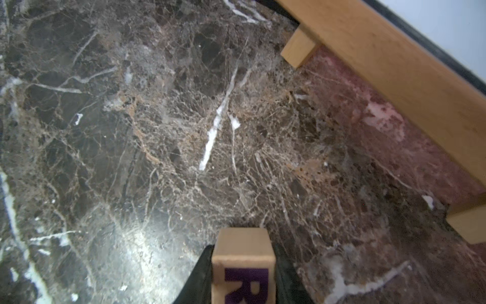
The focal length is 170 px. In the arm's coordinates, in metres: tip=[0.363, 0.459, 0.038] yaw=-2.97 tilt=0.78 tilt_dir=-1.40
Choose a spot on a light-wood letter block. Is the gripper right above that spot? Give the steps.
Light-wood letter block: pixel (243, 266)
Where the gripper would land: (241, 253)
Gap right in the image ≈ 0.001 m
Gap up in the image ≈ -0.002 m
Image right, in the arm's axes = (cos(yaw), sin(yaw)) = (cos(-2.97), sin(-2.97)) = (-0.985, -0.171)
Image up, in the arm's axes = (-sin(yaw), cos(yaw)) = (0.171, -0.985)
Move = gap right × image right + gap up × image up = 0.001 × (-0.985, -0.171) + (-0.002) × (0.171, -0.985) = (-0.001, 0.002) m
Goal = tip + move = (0.363, 0.459) + (-0.001, 0.002) = (0.362, 0.461) m
Length of the move = √((-0.001)² + 0.002²) = 0.002 m
Lined up (within 0.02 m)? 0.002 < 0.02, so yes
